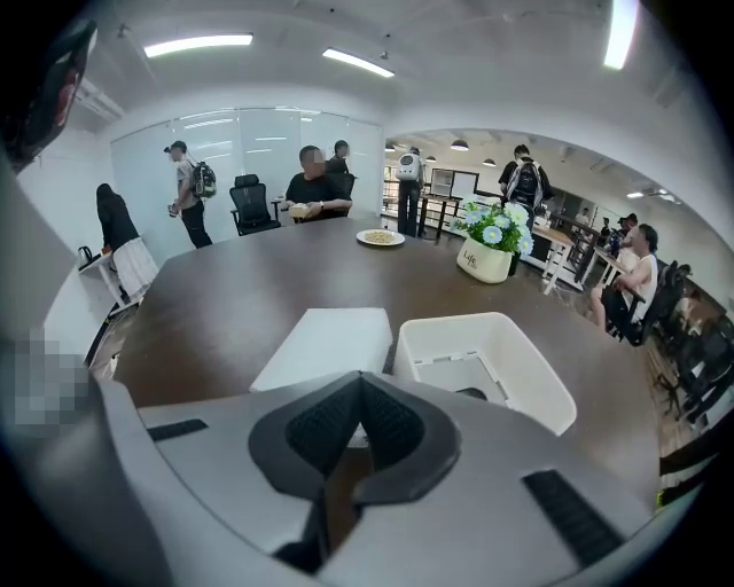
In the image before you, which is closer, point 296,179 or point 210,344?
point 210,344

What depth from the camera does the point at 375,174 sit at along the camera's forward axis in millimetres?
3903

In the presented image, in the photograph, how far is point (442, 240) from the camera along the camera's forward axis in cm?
307.5

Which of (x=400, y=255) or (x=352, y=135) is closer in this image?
(x=400, y=255)

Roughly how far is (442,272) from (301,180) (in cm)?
148.0

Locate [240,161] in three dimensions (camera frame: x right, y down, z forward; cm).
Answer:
(-206.8, -214.6, 212.6)

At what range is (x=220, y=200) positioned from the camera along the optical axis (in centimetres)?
222.4

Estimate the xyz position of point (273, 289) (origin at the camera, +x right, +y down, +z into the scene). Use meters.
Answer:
(-0.170, 0.000, 0.305)

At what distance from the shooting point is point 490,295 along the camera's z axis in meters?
0.31

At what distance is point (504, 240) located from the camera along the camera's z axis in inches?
11.61

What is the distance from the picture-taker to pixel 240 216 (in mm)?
2005

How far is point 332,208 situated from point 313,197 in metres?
0.21

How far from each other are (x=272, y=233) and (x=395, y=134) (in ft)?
15.37

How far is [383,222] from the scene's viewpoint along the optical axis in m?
4.00

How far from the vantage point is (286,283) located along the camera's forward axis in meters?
0.32

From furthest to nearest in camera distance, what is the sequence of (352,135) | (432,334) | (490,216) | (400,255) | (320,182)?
(352,135) → (320,182) → (400,255) → (490,216) → (432,334)

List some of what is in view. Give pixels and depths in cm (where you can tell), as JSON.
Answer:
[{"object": "holder", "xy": [533, 384]}, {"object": "table", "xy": [229, 287], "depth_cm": 30.6}]

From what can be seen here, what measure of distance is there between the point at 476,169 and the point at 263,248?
7.51m
